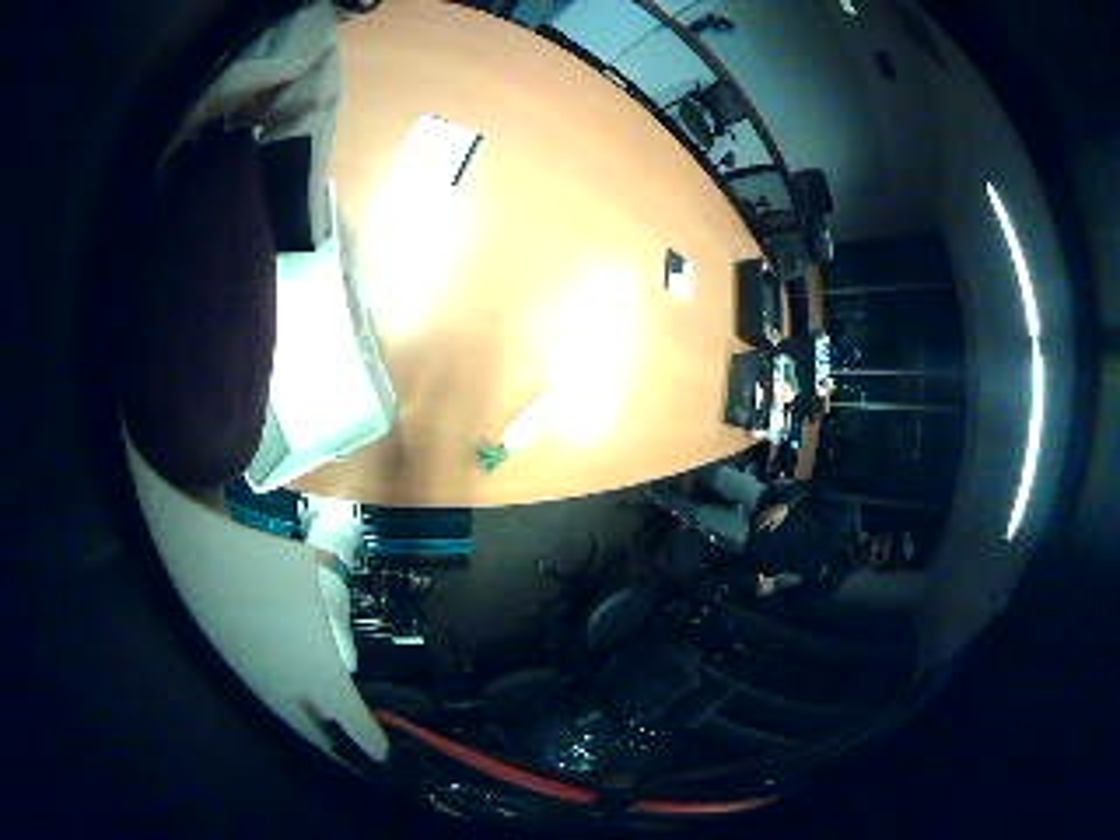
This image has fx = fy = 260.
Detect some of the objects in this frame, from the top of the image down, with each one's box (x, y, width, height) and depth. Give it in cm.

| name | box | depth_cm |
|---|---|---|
| white paper notebook | [396, 116, 87, 76] | 40.4 |
| green plastic object | [476, 441, 35, 31] | 45.9 |
| black office chair | [360, 504, 112, 66] | 38.6 |
| black office chair | [654, 528, 64, 60] | 139.2 |

